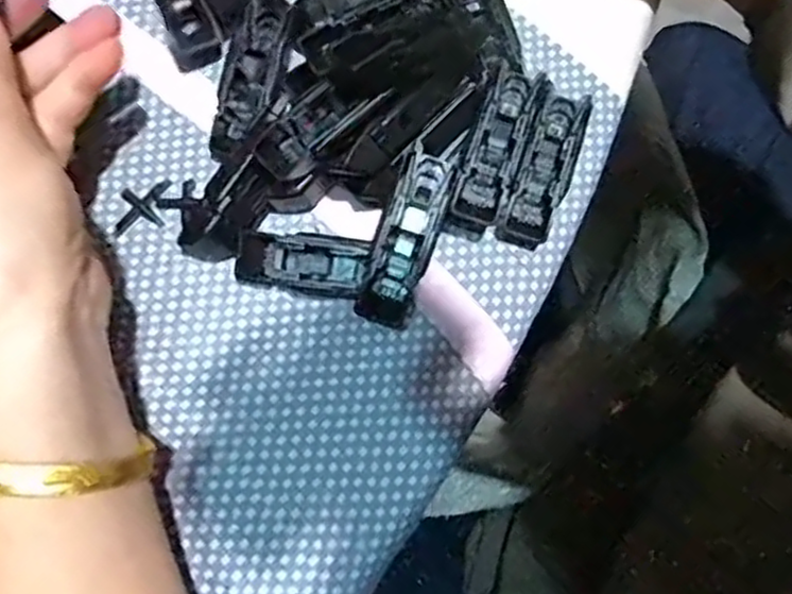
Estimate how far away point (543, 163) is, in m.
0.28
